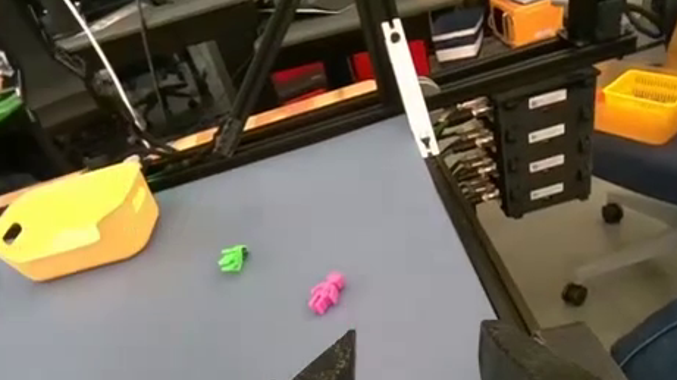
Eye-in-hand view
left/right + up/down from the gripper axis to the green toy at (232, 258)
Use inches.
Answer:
left 4.8 inches, then down 3.2 inches
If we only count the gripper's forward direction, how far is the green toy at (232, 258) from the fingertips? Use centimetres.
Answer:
approximately 28.7 centimetres
